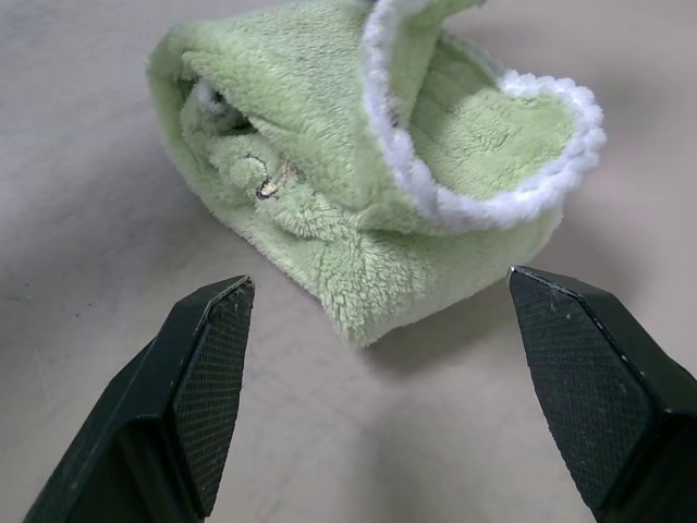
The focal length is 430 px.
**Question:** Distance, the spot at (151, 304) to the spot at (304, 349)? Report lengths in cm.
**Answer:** About 6.3 cm

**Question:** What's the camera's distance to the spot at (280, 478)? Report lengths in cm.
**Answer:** About 13.0 cm

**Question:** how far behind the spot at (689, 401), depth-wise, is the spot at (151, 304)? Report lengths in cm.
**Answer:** About 10.8 cm

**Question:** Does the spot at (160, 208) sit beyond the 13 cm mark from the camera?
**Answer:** Yes

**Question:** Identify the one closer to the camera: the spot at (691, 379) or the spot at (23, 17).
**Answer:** The spot at (691, 379)

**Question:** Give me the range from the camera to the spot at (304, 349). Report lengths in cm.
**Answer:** About 15.5 cm

